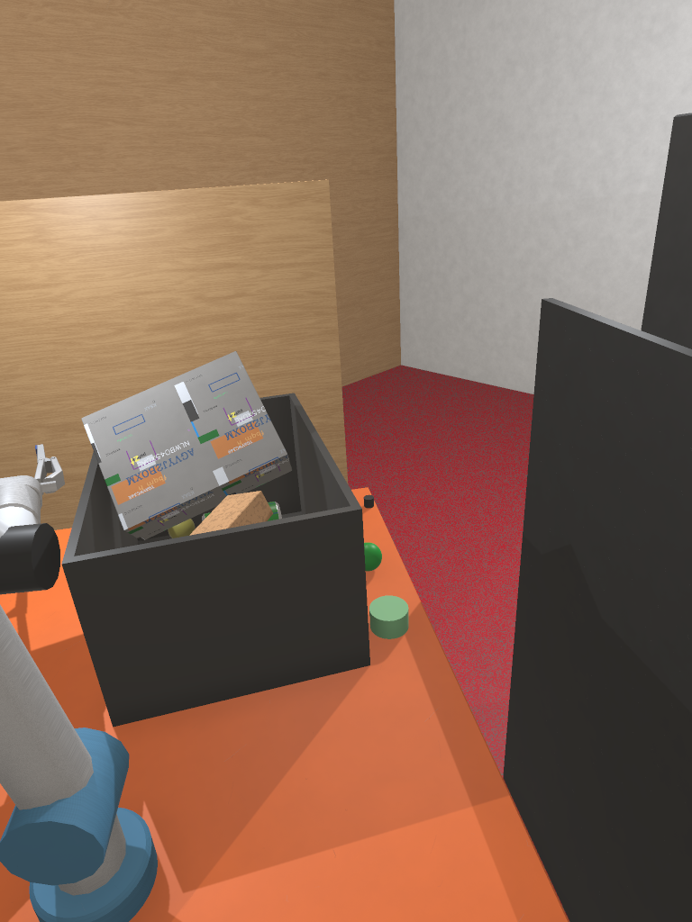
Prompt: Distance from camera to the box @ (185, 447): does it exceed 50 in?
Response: No.

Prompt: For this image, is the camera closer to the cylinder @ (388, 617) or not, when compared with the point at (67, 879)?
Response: No.

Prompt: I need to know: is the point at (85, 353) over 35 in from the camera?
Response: Yes.

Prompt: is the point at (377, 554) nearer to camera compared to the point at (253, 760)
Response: No.

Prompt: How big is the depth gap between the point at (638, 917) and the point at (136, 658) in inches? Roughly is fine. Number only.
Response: 14

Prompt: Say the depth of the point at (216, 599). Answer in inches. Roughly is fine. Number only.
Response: 25

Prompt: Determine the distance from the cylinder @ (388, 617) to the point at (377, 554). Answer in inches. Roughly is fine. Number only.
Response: 5

